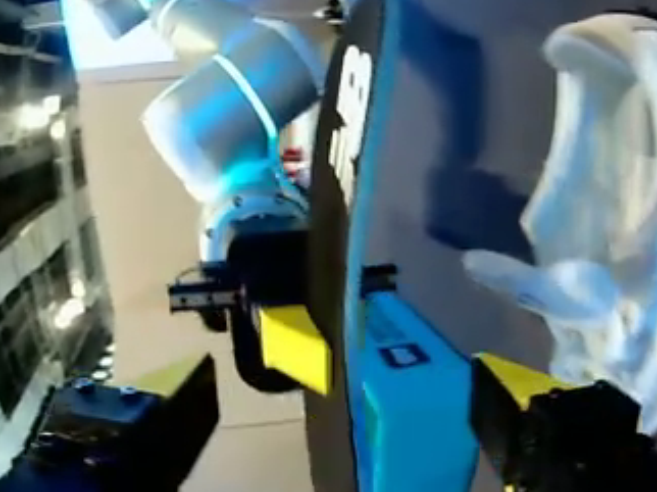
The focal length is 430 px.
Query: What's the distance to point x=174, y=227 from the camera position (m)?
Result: 2.47
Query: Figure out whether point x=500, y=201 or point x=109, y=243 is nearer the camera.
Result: point x=500, y=201
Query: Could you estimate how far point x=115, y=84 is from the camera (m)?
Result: 1.99
